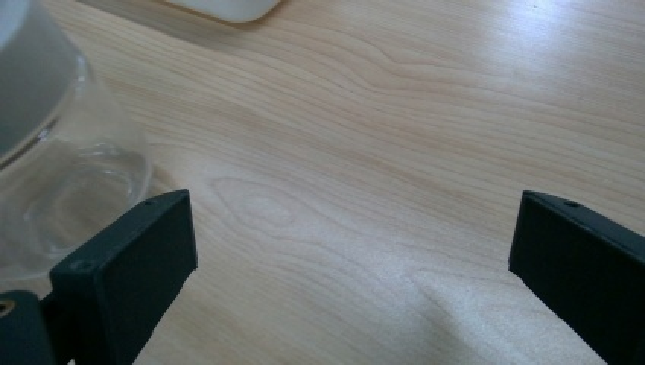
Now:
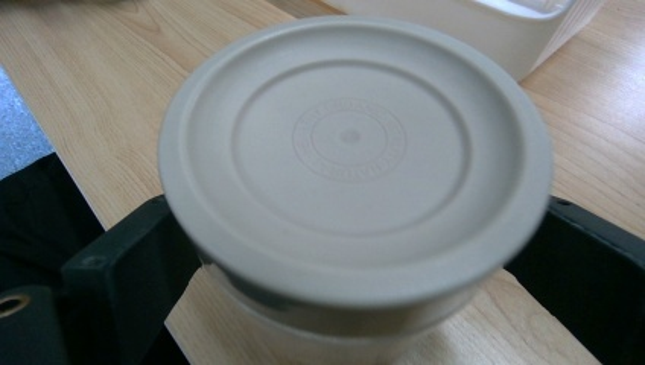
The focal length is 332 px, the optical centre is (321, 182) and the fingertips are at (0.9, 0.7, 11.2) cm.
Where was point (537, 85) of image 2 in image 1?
[289, 17]
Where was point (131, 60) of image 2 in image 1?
out of view
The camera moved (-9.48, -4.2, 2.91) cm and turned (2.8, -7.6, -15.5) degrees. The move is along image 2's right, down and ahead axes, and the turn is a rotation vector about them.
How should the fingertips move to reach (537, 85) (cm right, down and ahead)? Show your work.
In image 1: (289, 17)
Lens distortion: small
With the camera's turn undone = (289, 17) rotated by (-2.8, 7.6, 15.5) degrees = (375, 39)
Parallax in x = 375 - 537 = -162 px
Pixels from centre = 375 - 321 = 54 px
Depth = (focal length * move right - pixels from centre * move ahead) / parallax = (332 * (-9.48) - 54 * 2.91) / (-162) = (-3147.36 - 157.14) / (-162) = -3304.5 / (-162) = 20.4 cm
Right of the camera = (x - centre x) * depth / focal length = (537 - 321) * 20.4 / 332 = 13.3 cm
Down from the camera = (y - centre y) * depth / focal length = (85 - 182) * 20.4 / 332 = -6.0 cm
From the fingertips = (right, down, depth) - fingertips = (13.3, -6.0, 20.4) - (0.9, 0.7, 11.2) = (12.4, -6.7, 9.2) cm
Would closing now pinch that exact spot? no
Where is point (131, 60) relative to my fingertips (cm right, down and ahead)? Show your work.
In image 1: out of view, so can't triangulate
Depth: about 22.8 cm
Right of the camera: about -13.2 cm
Down from the camera: about -8.5 cm
From the fingertips = (right, down, depth) - fingertips = (-13.2, -8.5, 22.8) - (0.9, 0.7, 11.2) = (-14.1, -9.2, 11.6) cm
Would closing now pinch that exact spot? no
